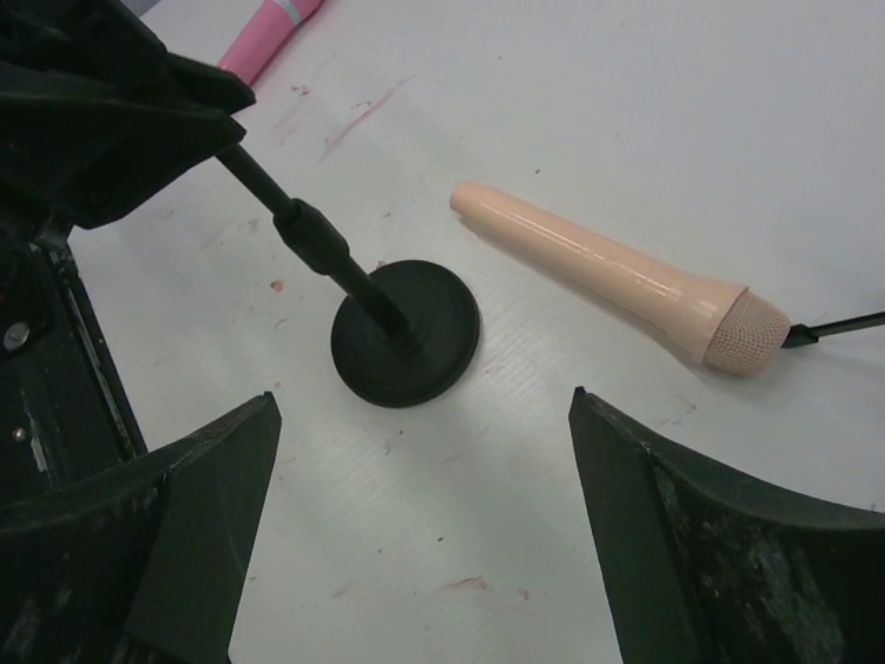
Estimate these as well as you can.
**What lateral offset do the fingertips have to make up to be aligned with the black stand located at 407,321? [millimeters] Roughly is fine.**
left: 20mm

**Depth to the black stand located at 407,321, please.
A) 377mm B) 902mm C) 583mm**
A

